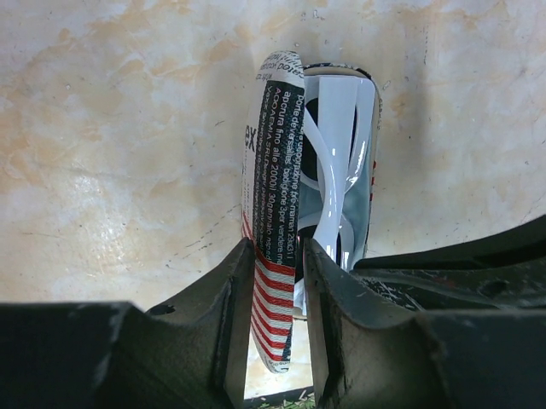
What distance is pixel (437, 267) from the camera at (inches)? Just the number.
6.0
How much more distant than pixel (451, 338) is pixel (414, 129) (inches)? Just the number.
7.1
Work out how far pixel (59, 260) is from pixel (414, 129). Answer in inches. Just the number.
9.5
